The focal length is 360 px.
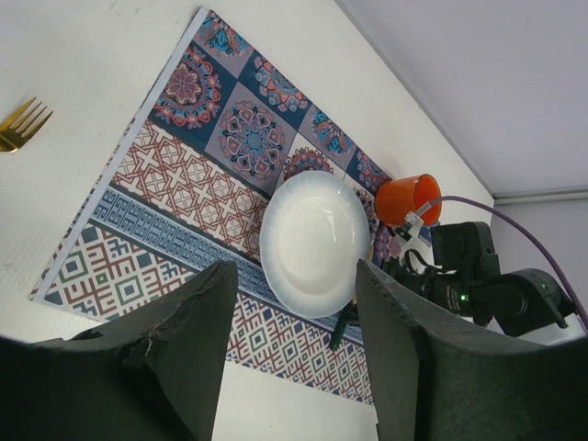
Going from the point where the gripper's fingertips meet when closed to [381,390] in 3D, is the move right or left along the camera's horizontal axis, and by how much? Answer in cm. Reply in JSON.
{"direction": "right", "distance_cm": 2.6}

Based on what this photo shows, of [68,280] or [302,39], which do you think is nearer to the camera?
[68,280]

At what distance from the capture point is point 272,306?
1.664ft

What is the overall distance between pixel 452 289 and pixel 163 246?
0.35m

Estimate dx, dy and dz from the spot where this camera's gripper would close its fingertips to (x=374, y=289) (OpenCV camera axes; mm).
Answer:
(25, 3, -35)

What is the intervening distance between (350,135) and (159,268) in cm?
38.4

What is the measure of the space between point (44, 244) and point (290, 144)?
33.5 centimetres

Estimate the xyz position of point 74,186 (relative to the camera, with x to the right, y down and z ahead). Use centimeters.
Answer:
(-22.3, -3.8, 36.3)

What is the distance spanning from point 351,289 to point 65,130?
421mm

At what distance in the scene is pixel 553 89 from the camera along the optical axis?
2.161ft

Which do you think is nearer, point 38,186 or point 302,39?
point 38,186

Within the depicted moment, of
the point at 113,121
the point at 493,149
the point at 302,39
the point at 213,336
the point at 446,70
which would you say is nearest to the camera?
the point at 213,336

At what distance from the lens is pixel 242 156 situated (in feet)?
1.59

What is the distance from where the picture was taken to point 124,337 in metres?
0.07

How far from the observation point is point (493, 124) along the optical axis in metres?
0.78

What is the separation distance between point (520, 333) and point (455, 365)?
40.4 centimetres

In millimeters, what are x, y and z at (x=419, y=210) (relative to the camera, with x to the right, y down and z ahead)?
(194, -21, 559)

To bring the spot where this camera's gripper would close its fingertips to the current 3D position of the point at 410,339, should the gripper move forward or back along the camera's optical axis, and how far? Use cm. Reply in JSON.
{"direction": "back", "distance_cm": 7.2}

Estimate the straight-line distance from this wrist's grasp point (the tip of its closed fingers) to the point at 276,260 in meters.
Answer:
0.33

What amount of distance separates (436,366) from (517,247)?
3.348 feet

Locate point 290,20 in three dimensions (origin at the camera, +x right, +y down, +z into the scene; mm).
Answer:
(-6, -312, 549)

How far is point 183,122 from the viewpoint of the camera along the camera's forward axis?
17.18 inches

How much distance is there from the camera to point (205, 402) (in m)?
0.10

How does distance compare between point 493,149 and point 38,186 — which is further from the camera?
point 493,149

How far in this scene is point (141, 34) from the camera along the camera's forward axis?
1.343 ft

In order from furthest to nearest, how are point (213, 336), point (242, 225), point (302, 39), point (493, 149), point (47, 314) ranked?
point (493, 149) > point (302, 39) > point (242, 225) > point (47, 314) > point (213, 336)

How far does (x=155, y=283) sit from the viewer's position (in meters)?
0.41
